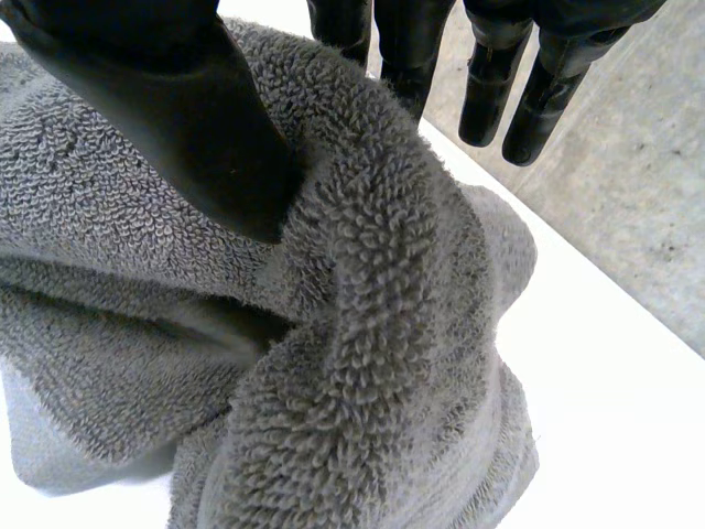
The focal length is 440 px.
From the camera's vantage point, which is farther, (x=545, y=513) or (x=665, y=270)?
(x=665, y=270)

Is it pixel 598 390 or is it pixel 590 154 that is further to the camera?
pixel 590 154

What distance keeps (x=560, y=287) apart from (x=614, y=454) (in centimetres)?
19.6

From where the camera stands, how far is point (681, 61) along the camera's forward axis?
0.517 metres

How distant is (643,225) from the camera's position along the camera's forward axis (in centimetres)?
56.0

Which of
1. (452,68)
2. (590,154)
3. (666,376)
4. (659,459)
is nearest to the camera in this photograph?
(659,459)

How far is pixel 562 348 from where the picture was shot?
1.449 ft

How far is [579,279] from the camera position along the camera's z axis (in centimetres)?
54.8

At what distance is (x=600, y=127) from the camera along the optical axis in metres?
0.585

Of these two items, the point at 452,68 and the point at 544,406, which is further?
the point at 452,68

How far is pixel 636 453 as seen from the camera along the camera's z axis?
38.5 centimetres

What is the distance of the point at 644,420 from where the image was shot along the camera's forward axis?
416mm

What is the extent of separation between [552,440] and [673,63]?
47.7 centimetres

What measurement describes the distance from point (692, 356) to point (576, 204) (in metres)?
0.237

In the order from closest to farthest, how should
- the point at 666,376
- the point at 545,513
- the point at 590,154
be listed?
the point at 545,513, the point at 666,376, the point at 590,154

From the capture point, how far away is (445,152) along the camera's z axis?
27.37 inches

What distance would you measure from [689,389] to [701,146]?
0.284 m

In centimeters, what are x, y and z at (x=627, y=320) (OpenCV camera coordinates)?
(33.8, 7.2, 52.1)

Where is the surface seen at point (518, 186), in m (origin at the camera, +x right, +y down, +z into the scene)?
(0.265, -0.116, 0.676)

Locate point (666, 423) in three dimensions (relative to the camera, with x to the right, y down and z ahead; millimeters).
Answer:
(312, 160, 422)

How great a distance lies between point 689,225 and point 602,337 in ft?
0.639

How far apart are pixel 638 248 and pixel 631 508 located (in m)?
0.346

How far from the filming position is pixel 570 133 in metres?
0.615
